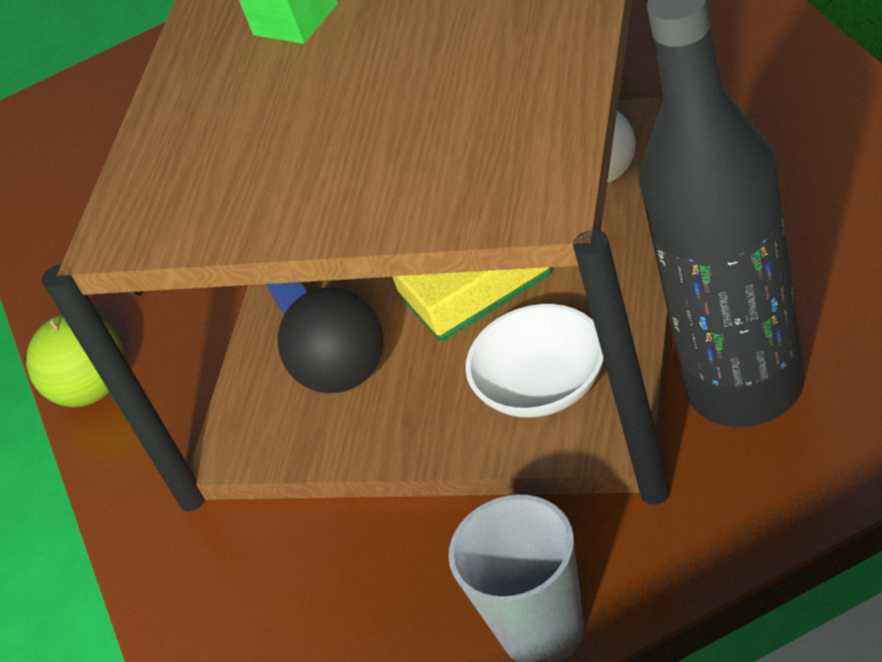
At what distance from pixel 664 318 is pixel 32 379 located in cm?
44.6

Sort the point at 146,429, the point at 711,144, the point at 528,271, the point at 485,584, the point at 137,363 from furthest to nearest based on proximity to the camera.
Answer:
the point at 137,363 > the point at 528,271 > the point at 146,429 > the point at 485,584 > the point at 711,144

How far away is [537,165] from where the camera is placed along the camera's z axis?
0.892 m

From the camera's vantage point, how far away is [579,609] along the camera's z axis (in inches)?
36.20

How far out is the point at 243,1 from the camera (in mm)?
1024

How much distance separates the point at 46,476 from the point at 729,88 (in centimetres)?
119.3

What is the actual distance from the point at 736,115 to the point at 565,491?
0.270 metres

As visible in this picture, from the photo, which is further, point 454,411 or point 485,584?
point 454,411

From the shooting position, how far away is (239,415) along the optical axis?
1.105 meters

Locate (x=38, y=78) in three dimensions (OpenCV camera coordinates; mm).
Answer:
(-677, -425, 2728)

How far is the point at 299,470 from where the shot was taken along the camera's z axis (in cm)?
105.8

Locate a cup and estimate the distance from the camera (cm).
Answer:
(518, 564), 94.3 cm

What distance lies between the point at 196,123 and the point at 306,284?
210 mm

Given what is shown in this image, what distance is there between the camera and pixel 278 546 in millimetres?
1042

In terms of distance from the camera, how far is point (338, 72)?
994 mm

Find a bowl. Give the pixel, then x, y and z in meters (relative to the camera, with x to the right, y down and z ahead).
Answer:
(535, 360), at (0.062, 0.020, 1.065)

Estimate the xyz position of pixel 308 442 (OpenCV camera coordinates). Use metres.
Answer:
(-0.087, 0.074, 1.073)

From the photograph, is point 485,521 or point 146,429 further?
point 146,429

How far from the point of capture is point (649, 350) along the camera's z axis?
1.052 metres
